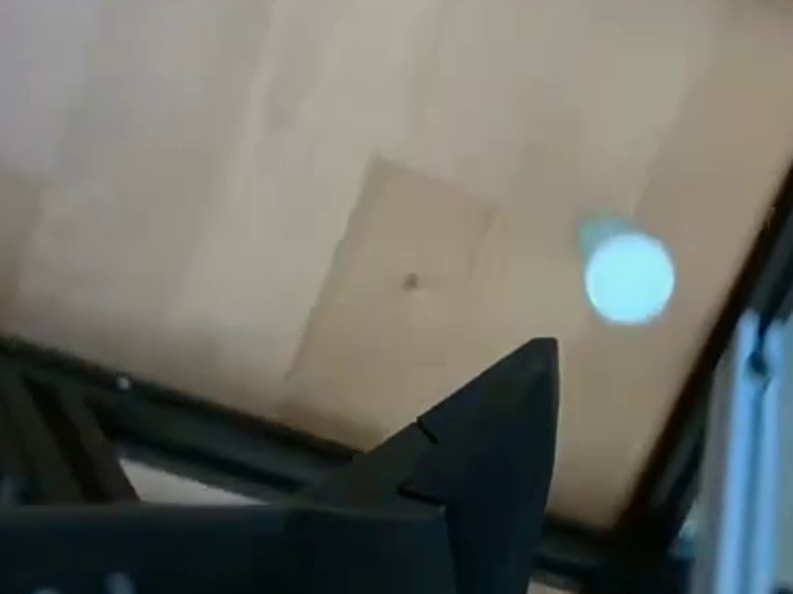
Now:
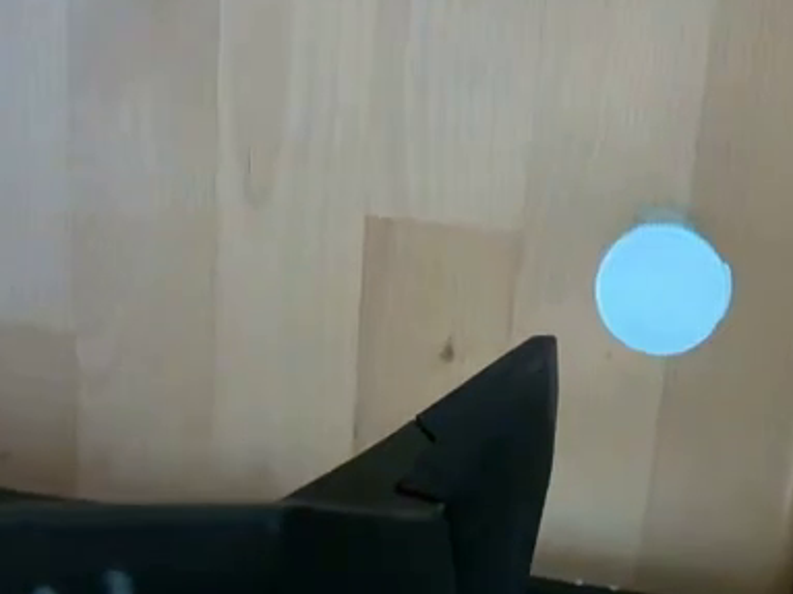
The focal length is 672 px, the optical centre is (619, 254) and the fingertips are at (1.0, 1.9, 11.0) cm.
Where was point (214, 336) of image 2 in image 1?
[198, 219]
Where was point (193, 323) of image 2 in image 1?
[180, 203]
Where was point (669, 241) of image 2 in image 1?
[615, 238]
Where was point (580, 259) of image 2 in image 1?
[538, 235]
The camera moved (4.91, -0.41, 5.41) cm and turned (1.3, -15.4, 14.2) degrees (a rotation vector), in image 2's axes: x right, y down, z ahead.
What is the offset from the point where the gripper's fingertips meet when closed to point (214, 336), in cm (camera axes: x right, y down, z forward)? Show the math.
In image 1: (198, 219)
Lens distortion: small
With the camera's turn undone = (198, 219) rotated by (-1.3, 15.4, -14.2) degrees = (422, 309)
Shift in x = 422 - 214 = 208 px
Pixels from centre = 422 - 619 = -197 px
Depth = (focal length * move right - pixels from centre * move ahead) / shift = (672 * 4.91 - (-197) * 5.41) / 208 = (3299.52 - (-1065.77)) / 208 = 4365.29 / 208 = 21.0 cm
Right of the camera = (x - centre x) * depth / focal length = (214 - 619) * 21.0 / 672 = -12.7 cm
Down from the camera = (y - centre y) * depth / focal length = (336 - 254) * 21.0 / 672 = 2.6 cm
Offset = (right, down, depth) - fingertips = (-12.7, 2.6, 21.0) - (1.0, 1.9, 11.0) = (-13.7, 0.7, 10.0) cm
Between the fingers? no
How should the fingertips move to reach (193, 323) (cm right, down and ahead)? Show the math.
In image 1: (180, 203)
Lens distortion: small
With the camera's turn undone = (180, 203) rotated by (-1.3, 15.4, -14.2) degrees = (405, 299)
Shift in x = 405 - 193 = 212 px
Pixels from centre = 405 - 619 = -214 px
Depth = (focal length * move right - pixels from centre * move ahead) / shift = (672 * 4.91 - (-214) * 5.41) / 212 = (3299.52 - (-1157.74)) / 212 = 4457.26 / 212 = 21.0 cm
Right of the camera: about -13.5 cm
Down from the camera: about 2.2 cm
Offset = (right, down, depth) - fingertips = (-13.5, 2.2, 21.0) - (1.0, 1.9, 11.0) = (-14.5, 0.3, 10.0) cm
Between the fingers? no
